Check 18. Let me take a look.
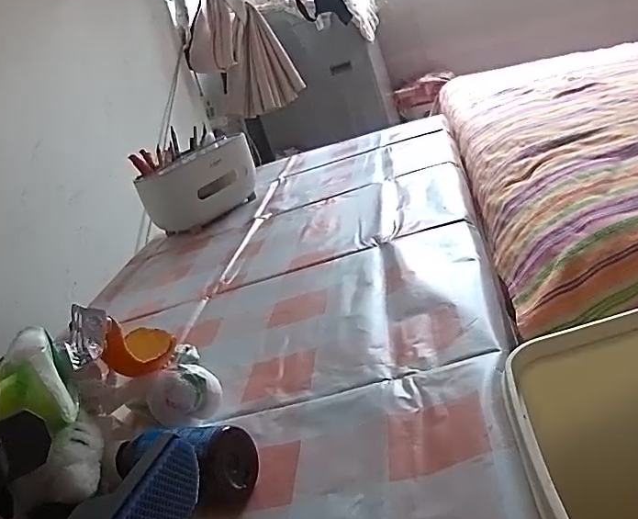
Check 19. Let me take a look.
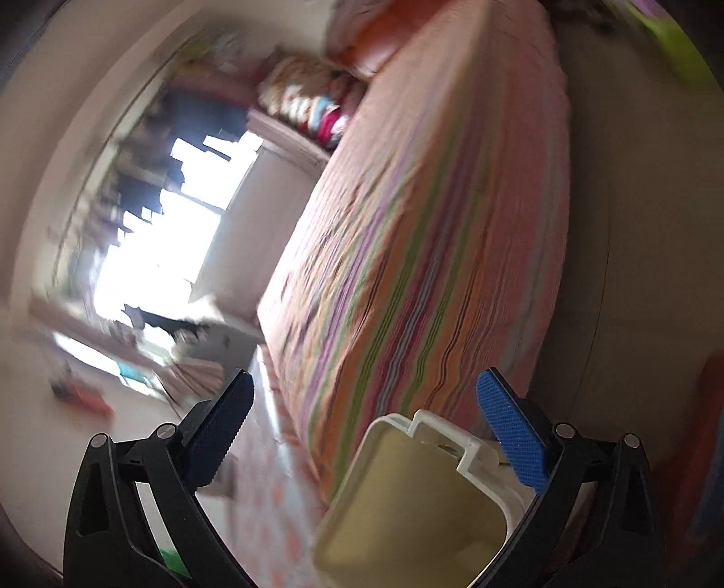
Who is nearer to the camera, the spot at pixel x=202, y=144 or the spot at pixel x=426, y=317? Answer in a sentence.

Depth-wise, of the spot at pixel x=202, y=144 and the spot at pixel x=426, y=317, the nearer is the spot at pixel x=426, y=317.

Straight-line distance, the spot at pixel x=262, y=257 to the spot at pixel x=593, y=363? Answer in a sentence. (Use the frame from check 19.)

The 3D distance between the spot at pixel x=262, y=257 and the spot at pixel x=593, y=363 comes to 2.706 metres.

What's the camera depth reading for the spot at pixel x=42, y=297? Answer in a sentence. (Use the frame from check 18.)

From where the picture was taken, the spot at pixel x=42, y=297 is about 0.958 metres away.

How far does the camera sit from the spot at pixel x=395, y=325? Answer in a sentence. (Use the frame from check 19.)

Judging by eye, the spot at pixel x=395, y=325 is 0.335 metres from the camera.

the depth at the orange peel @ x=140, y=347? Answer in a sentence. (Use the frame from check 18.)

The camera sees the orange peel @ x=140, y=347 at a depth of 0.382 metres.

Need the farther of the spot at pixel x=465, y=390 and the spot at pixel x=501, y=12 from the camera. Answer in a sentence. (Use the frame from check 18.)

Of the spot at pixel x=465, y=390 and the spot at pixel x=501, y=12, the camera is farther from the spot at pixel x=501, y=12.

